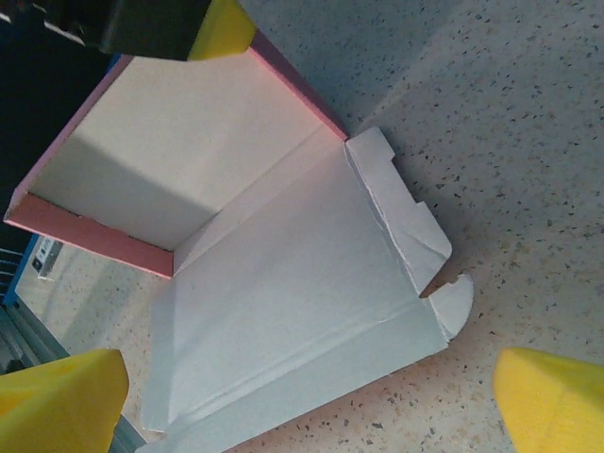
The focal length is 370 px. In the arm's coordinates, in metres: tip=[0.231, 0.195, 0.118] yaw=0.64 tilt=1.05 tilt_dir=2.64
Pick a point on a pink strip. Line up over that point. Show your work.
Pink strip: pixel (34, 214)
Where the gripper would land: (444, 384)
Offset right in the image ≈ -0.221 m
Offset up in the image ≈ 0.111 m
Image right, in the arm's axes = (cos(yaw), sin(yaw)) = (cos(0.64), sin(0.64)) = (0.802, 0.597)
Image up, in the arm's axes = (-sin(yaw), cos(yaw)) = (-0.597, 0.802)
Move = offset right × image right + offset up × image up = -0.221 × (0.802, 0.597) + 0.111 × (-0.597, 0.802) = (-0.244, -0.043) m
Target = tip + move = (0.231, 0.195) + (-0.244, -0.043) = (-0.013, 0.152) m
Length of the move = √((-0.244)² + (-0.043)²) = 0.248 m
Already lined up (within 0.02 m)? 0.248 ≥ 0.02, so no
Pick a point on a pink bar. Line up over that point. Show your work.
Pink bar: pixel (109, 77)
Where the gripper would land: (444, 384)
Offset right in the image ≈ -0.116 m
Offset up in the image ≈ 0.157 m
Image right, in the arm's axes = (cos(yaw), sin(yaw)) = (cos(0.64), sin(0.64)) = (0.802, 0.597)
Image up, in the arm's axes = (-sin(yaw), cos(yaw)) = (-0.597, 0.802)
Move = offset right × image right + offset up × image up = -0.116 × (0.802, 0.597) + 0.157 × (-0.597, 0.802) = (-0.187, 0.057) m
Target = tip + move = (0.231, 0.195) + (-0.187, 0.057) = (0.044, 0.252) m
Length of the move = √((-0.187)² + 0.057²) = 0.195 m
Already lined up (within 0.02 m)? 0.195 ≥ 0.02, so no
